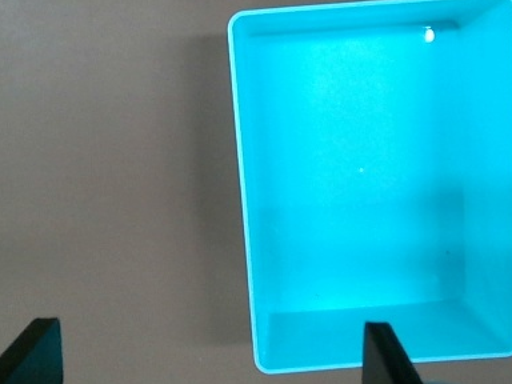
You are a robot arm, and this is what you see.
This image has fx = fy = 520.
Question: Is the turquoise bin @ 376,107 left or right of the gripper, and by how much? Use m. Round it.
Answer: Right by 0.14 m

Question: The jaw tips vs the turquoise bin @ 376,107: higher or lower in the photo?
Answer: Lower

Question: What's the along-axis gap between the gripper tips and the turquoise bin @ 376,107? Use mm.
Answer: Around 370 mm

